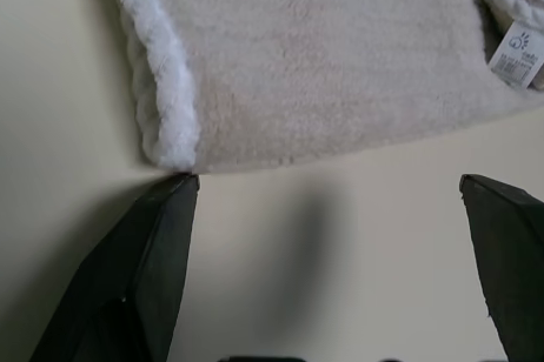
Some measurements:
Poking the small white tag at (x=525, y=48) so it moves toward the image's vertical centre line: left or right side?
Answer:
right
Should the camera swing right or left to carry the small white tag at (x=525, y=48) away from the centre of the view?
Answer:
left
